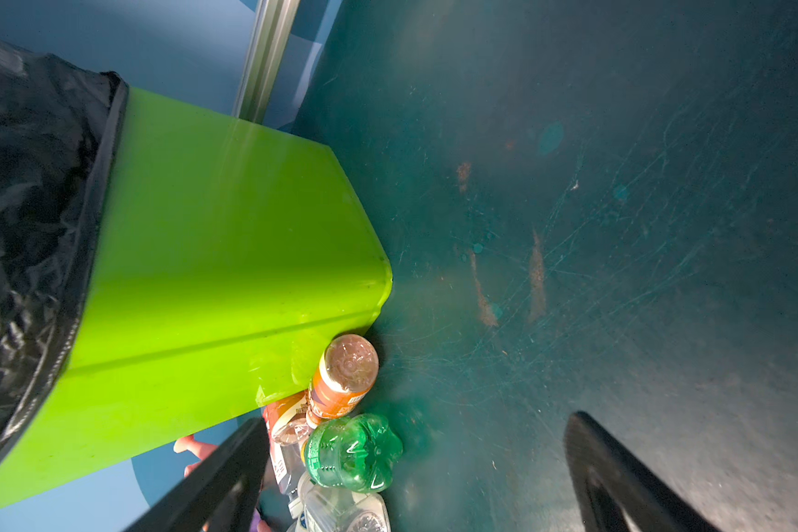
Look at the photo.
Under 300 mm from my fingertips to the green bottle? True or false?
True
